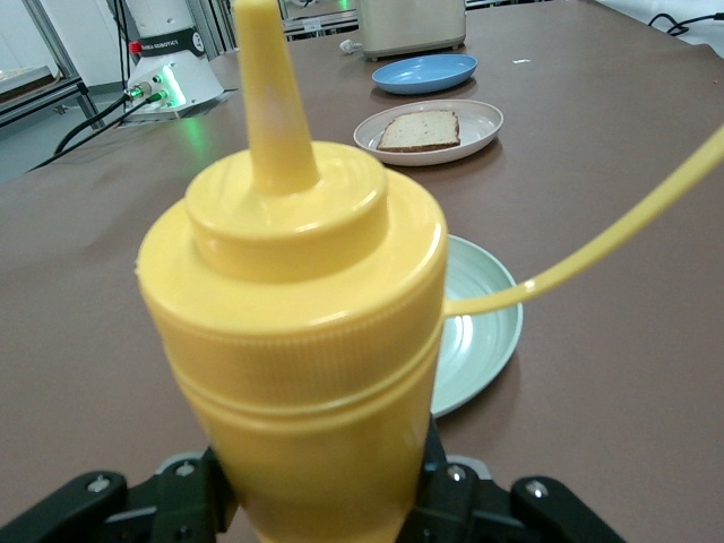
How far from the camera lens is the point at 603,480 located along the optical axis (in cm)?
21.8

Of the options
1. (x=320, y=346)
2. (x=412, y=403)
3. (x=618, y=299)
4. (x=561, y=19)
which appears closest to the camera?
(x=320, y=346)

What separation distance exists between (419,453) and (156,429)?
23.7cm

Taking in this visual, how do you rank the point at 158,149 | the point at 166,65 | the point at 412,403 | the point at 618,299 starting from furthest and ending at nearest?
1. the point at 166,65
2. the point at 158,149
3. the point at 618,299
4. the point at 412,403

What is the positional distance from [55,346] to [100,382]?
0.08 metres

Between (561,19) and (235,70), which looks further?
(235,70)

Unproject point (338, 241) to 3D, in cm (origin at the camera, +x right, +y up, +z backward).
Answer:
(-0.4, 0.5, -7.1)

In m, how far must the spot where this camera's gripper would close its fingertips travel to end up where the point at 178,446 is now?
0.16

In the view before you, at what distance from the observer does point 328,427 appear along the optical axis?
0.08 meters

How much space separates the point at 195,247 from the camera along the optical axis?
0.08 metres

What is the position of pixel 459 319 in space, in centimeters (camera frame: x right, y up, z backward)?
(6.8, -3.3, -31.2)

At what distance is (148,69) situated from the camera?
2.975 ft

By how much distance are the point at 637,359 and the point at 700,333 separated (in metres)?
0.05

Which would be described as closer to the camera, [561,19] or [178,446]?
[178,446]

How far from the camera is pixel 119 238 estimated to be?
51.8 cm

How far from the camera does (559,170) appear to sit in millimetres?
484

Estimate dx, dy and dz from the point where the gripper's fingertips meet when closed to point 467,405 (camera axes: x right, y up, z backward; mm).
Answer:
(73, -20, -101)

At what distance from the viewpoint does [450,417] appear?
10.23 inches

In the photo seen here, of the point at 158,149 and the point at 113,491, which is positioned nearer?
the point at 113,491

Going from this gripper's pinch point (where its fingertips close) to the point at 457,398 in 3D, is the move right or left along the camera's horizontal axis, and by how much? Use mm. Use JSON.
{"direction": "right", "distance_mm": 63}

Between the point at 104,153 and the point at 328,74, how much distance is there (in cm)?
51.8

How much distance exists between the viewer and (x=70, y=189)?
0.68 metres

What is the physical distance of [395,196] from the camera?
8.8 cm

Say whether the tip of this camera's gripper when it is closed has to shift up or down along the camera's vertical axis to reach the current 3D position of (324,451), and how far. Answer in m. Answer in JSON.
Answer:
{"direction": "up", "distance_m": 0.025}

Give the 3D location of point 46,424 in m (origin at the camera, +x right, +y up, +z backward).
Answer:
(-0.222, -0.106, -0.303)

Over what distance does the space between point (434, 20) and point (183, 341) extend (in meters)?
1.13

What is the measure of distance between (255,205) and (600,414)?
24.7cm
